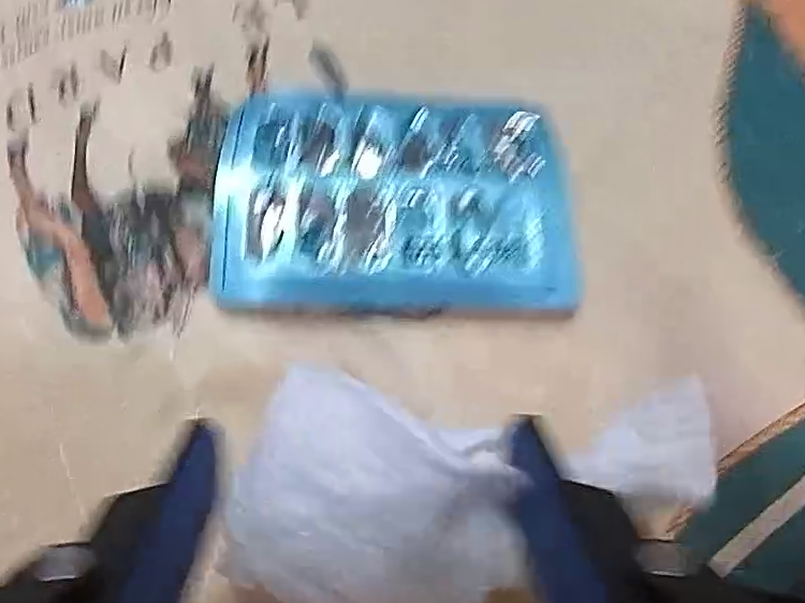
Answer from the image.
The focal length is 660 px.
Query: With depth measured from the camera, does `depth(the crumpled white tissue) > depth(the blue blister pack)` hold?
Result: no
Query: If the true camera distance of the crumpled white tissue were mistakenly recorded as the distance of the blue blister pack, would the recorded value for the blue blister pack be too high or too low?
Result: too low
